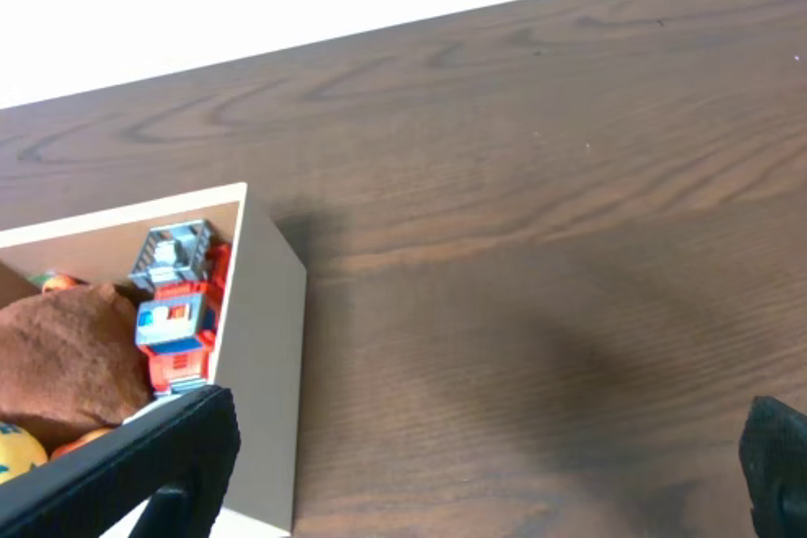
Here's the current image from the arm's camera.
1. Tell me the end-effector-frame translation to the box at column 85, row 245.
left by 25.8 cm; down by 7.2 cm; forward by 23.5 cm
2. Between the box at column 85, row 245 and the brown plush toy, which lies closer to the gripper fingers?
the brown plush toy
